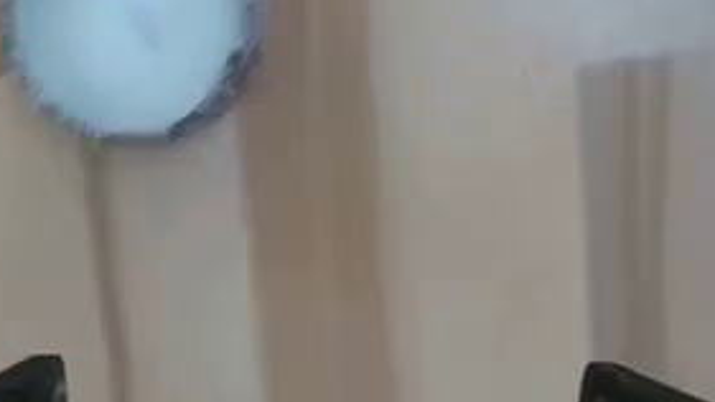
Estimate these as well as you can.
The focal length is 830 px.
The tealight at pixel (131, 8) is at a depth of 178 mm.
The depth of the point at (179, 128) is 181 mm.
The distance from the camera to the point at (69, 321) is 202 mm.
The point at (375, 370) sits 209 mm from the camera.
